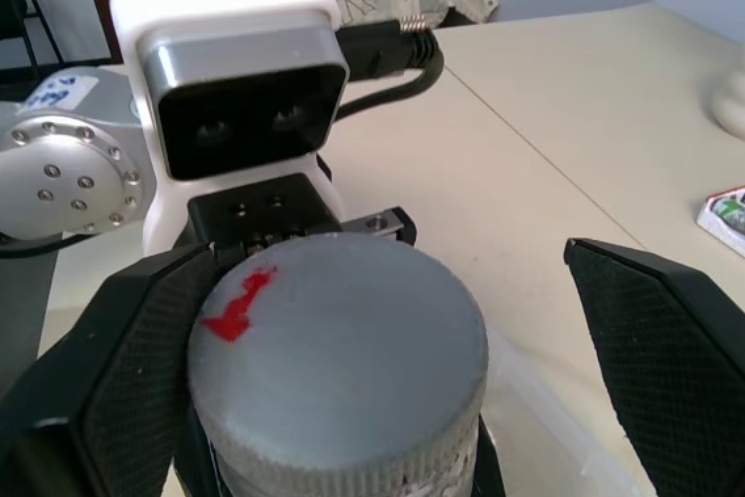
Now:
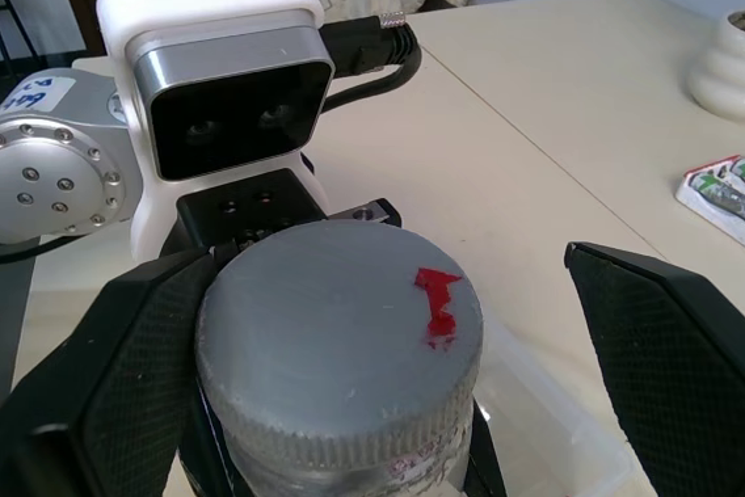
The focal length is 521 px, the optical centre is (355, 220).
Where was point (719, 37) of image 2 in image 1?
[744, 60]
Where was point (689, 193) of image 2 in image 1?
[710, 218]
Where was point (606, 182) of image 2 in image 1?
[624, 205]
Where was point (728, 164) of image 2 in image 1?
out of view
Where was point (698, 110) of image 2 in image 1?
[721, 134]
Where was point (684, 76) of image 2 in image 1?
[707, 99]
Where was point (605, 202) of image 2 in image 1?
[622, 225]
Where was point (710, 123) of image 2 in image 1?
[733, 147]
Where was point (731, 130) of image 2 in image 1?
out of view
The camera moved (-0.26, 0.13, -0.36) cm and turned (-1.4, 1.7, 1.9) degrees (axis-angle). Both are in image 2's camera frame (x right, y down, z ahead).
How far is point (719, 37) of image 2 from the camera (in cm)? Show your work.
Same point in image 1: (744, 60)
Lens distortion: small
With the camera's turn undone = (744, 60) rotated by (1.4, -1.7, -1.9) degrees = (718, 37)
Parallax in x = 718 - 719 = -1 px, too small to triangulate
Depth ~ 46.9 cm
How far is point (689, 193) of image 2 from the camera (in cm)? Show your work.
Same point in image 1: (710, 218)
Lens distortion: small
With the camera's turn undone = (710, 218) rotated by (1.4, -1.7, -1.9) degrees = (688, 194)
Parallax in x = 688 - 689 = -1 px, too small to triangulate
Depth ~ 38.1 cm
